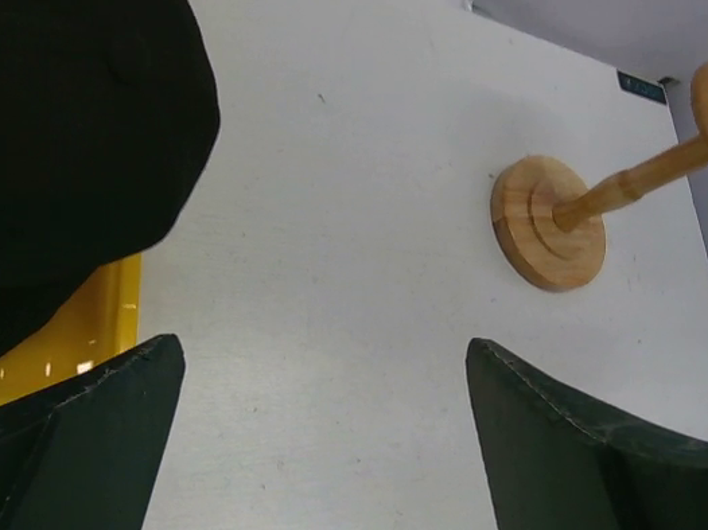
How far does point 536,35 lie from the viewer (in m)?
0.745

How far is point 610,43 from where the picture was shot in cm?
77.1

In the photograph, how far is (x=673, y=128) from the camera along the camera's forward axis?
806 millimetres

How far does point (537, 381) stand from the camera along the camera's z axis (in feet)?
0.352

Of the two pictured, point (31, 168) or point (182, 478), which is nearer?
point (31, 168)

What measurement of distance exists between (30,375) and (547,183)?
51.9 cm

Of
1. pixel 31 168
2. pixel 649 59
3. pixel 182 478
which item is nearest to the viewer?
pixel 31 168

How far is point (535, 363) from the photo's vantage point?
53.8 centimetres

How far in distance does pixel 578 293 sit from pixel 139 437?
566 mm

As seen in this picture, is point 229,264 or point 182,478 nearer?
point 182,478

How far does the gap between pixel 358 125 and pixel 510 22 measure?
0.343 metres

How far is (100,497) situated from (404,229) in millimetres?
427

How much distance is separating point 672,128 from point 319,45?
1.905 feet

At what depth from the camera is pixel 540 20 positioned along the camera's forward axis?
72.0 cm

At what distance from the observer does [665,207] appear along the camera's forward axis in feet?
2.400

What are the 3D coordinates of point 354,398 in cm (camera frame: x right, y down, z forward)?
(0.0, 11.1, 43.3)

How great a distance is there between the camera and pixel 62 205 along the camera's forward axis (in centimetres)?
18.7

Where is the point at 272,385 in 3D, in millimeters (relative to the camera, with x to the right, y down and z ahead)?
(-63, 93, 403)

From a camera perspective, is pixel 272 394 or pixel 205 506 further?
pixel 272 394

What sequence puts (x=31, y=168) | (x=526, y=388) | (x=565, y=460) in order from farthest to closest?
1. (x=31, y=168)
2. (x=526, y=388)
3. (x=565, y=460)

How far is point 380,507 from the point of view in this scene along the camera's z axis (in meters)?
0.415

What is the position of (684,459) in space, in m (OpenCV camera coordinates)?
(0.040, 0.024, 0.064)

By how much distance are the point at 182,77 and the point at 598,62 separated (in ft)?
2.356
